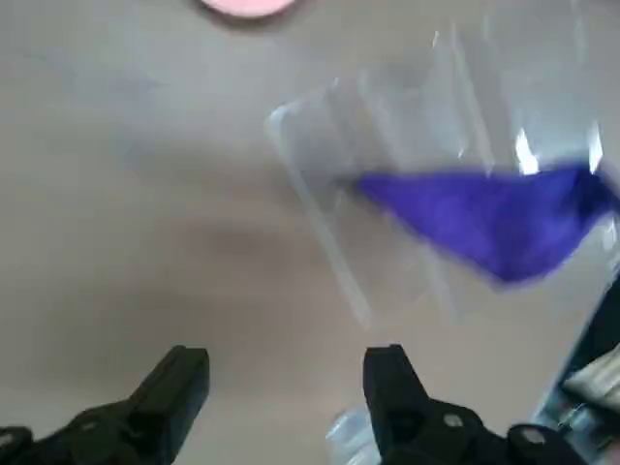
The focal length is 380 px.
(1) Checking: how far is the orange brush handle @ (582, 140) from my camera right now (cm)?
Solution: I don't see the orange brush handle anywhere in the frame.
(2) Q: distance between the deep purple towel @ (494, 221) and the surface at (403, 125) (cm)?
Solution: roughly 15.6 centimeters
